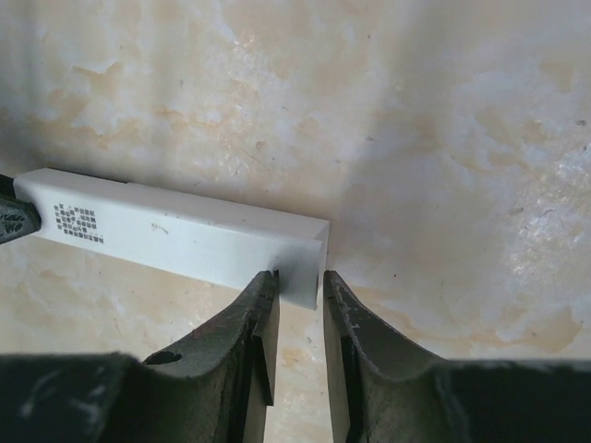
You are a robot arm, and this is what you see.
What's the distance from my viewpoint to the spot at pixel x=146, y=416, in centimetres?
4.0
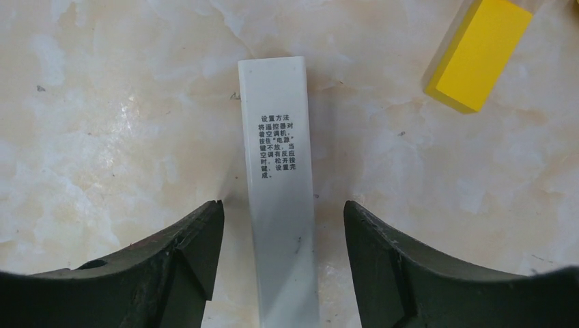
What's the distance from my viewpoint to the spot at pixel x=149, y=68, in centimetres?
14.9
